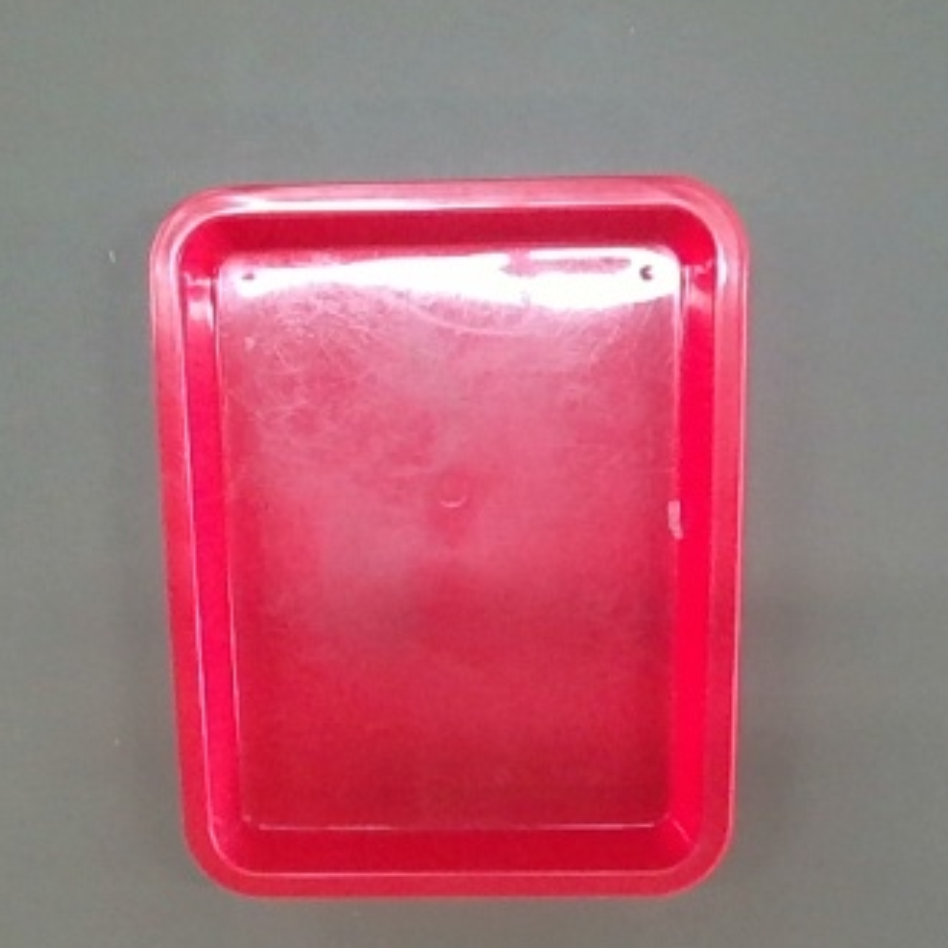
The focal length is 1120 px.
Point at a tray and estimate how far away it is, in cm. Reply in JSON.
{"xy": [453, 401], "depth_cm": 52.8}
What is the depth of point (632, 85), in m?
0.502
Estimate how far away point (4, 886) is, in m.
0.582
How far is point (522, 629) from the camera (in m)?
0.546
